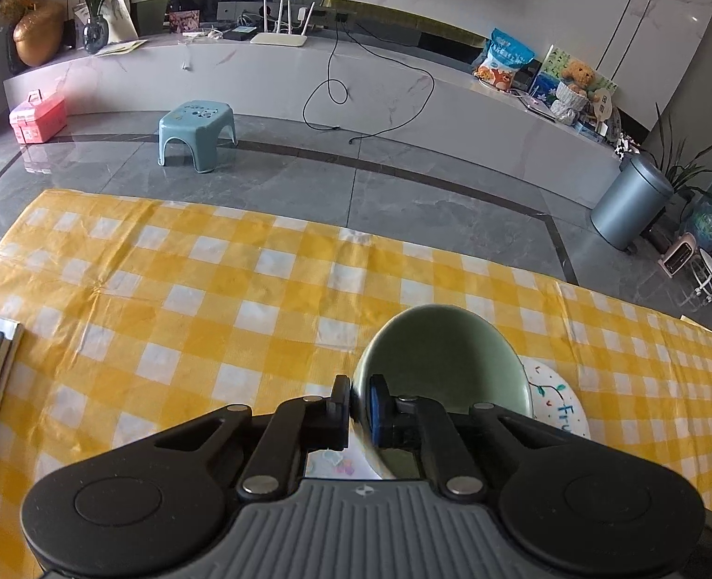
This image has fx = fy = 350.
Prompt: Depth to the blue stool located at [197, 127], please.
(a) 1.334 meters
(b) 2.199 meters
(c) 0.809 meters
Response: c

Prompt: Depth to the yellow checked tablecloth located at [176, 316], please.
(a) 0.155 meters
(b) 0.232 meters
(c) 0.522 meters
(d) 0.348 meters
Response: b

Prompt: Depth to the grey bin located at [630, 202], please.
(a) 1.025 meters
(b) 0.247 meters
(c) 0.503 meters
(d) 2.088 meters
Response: a

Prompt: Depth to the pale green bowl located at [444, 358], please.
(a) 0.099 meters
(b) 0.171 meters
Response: b

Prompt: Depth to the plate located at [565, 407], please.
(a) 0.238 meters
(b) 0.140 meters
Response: a

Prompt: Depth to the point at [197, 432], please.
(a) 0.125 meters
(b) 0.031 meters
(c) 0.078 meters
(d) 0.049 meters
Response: c

